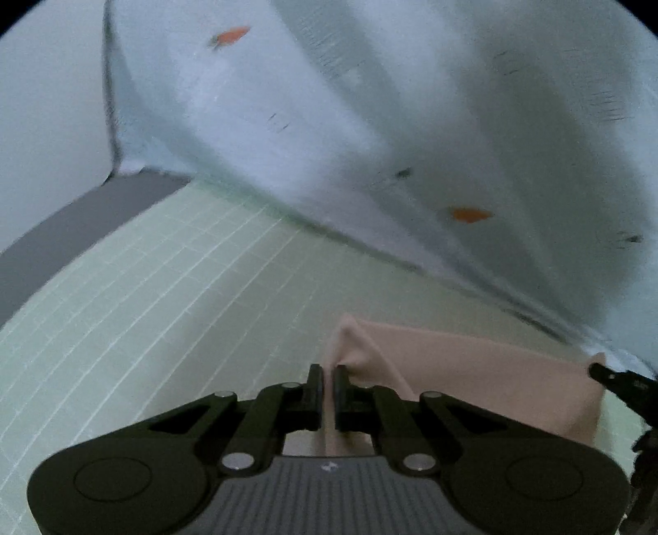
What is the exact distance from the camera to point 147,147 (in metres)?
0.504

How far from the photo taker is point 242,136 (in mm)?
440

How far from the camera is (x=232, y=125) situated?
43.1 centimetres

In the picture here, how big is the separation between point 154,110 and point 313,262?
17.04 inches

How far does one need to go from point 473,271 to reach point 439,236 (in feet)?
0.274

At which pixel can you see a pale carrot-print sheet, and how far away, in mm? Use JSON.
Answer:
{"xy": [370, 124], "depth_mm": 384}

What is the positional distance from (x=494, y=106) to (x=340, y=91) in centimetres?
21.2

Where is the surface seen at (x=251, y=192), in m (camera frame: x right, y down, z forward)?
(-0.135, -0.175, 0.502)

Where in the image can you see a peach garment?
[473,371]

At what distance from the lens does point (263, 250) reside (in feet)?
1.396

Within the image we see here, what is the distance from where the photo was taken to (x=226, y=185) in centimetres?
51.5

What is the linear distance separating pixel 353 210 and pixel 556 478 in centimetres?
46.1

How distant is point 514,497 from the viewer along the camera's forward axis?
0.135 ft

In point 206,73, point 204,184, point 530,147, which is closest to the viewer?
point 530,147

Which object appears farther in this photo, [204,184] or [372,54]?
[204,184]

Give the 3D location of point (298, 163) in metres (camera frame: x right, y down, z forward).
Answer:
(-0.048, -0.203, 0.448)

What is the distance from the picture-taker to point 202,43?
0.346 m

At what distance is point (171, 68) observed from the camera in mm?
376

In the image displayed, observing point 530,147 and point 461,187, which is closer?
point 530,147
